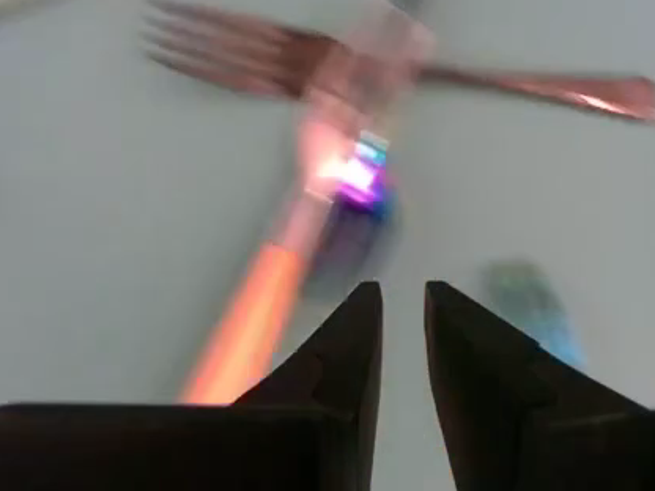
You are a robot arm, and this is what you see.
In this image, is the dark fork less than 170 millimeters from the tips of the fingers?
(a) Yes
(b) No
=> (a)
In the picture from the camera on the wrist, what's the up/down difference between the orange handle and the gripper's direction line?
(a) up by 49 millimeters
(b) down by 49 millimeters
=> (b)
What lateral offset separates the orange handle from the gripper's fingertips?
(a) left by 50 millimeters
(b) right by 50 millimeters
=> (a)
